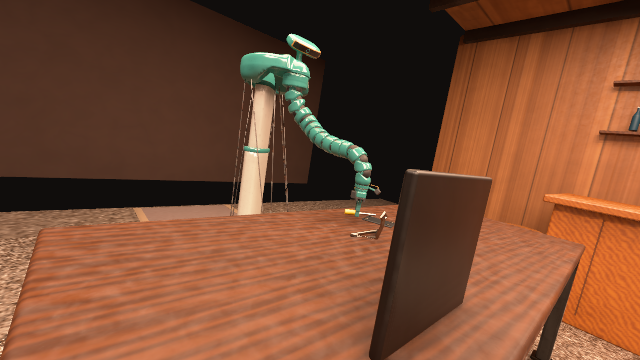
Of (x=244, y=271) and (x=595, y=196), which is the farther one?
(x=595, y=196)

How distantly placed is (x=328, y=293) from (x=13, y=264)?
2446mm

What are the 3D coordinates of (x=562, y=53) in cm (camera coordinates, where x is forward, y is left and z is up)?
(345.8, -310.2, 161.8)

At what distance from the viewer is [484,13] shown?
3692mm

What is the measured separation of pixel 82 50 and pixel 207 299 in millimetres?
5244

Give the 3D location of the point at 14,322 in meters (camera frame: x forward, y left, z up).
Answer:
(0.438, 0.495, -0.231)

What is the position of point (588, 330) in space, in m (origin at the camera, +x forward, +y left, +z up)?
(2.116, -2.102, -1.178)

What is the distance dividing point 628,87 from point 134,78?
6736 millimetres

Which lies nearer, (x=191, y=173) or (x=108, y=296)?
(x=108, y=296)

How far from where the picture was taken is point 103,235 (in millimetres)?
780

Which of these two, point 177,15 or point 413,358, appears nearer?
point 413,358

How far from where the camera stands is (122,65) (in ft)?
14.286

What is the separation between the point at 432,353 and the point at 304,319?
0.252 m

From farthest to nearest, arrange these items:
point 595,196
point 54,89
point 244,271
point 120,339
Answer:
point 54,89 → point 595,196 → point 244,271 → point 120,339

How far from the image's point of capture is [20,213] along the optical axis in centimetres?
266.8

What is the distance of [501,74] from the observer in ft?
12.961

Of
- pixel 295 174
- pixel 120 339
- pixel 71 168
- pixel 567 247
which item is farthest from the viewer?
pixel 295 174

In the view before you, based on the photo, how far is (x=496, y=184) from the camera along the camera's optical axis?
3.961 metres

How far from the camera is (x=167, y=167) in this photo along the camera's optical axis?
16.678 feet

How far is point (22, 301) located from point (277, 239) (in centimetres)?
60.9

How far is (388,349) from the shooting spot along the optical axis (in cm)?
47.3

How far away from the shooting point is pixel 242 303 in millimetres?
572

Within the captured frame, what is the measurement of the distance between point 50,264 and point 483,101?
4880mm
